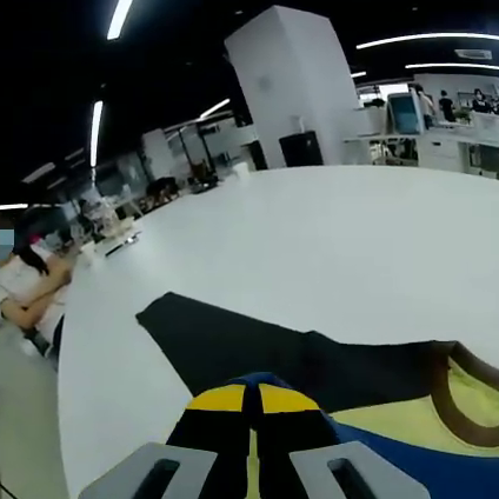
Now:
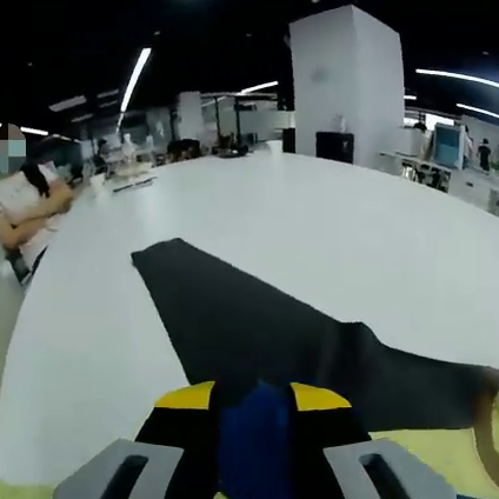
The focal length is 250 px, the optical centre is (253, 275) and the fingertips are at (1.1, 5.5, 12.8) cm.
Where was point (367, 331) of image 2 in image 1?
[320, 336]
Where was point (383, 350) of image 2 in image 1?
[337, 347]
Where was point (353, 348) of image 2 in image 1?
[313, 353]
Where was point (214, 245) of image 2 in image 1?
[201, 290]
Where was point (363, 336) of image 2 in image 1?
[317, 341]
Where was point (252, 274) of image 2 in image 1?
[236, 312]
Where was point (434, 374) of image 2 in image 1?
[386, 357]
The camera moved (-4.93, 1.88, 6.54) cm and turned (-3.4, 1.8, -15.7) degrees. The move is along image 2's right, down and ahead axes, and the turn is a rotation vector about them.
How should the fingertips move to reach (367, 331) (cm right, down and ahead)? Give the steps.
Same point in image 1: (320, 336)
Lens distortion: too large to triangulate
Depth by eye ≈ 18.7 cm
Right of the camera ≈ 9.4 cm
Down from the camera ≈ 4.6 cm
Offset = (right, down, depth) - fingertips = (9.4, 4.6, 18.7) - (1.1, 5.5, 12.8) = (8.3, -0.9, 5.9) cm
Would the fingertips close on that exact spot? no
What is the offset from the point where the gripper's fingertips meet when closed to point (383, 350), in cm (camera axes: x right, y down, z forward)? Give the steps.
Same point in image 1: (337, 347)
Lens distortion: too large to triangulate
Depth by eye ≈ 18.2 cm
Right of the camera ≈ 10.8 cm
Down from the camera ≈ 6.2 cm
Offset = (right, down, depth) - fingertips = (10.8, 6.2, 18.2) - (1.1, 5.5, 12.8) = (9.7, 0.7, 5.4) cm
Would the fingertips close on that exact spot? no
